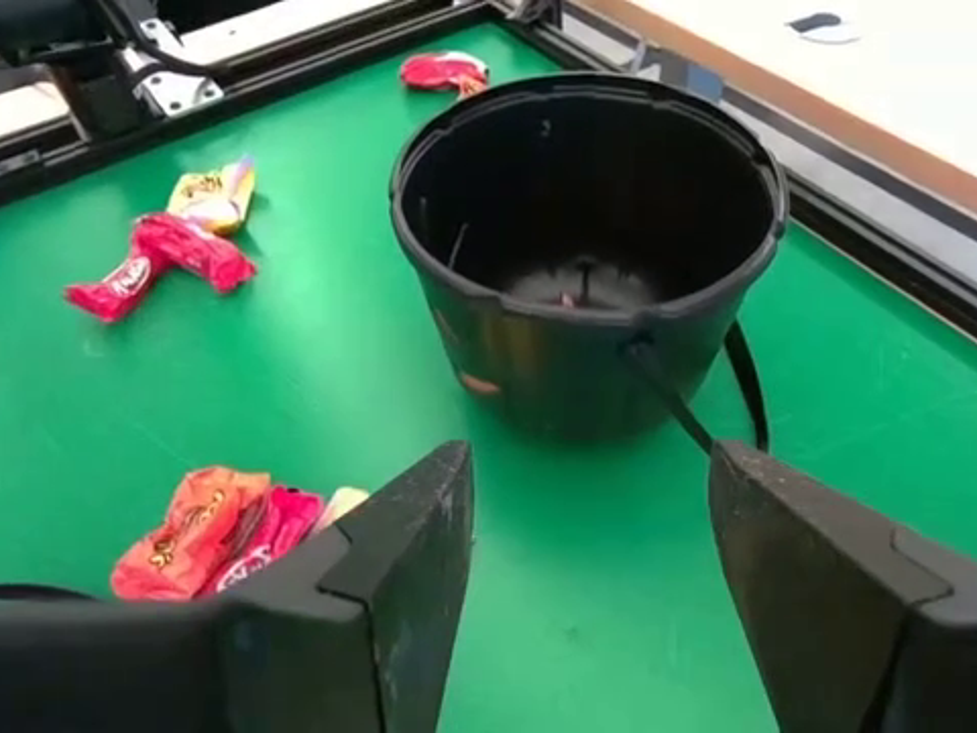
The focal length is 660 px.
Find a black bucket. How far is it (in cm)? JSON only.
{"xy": [587, 190], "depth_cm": 39.2}
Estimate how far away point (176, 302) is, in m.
0.447
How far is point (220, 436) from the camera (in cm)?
37.9
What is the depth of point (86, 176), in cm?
53.9
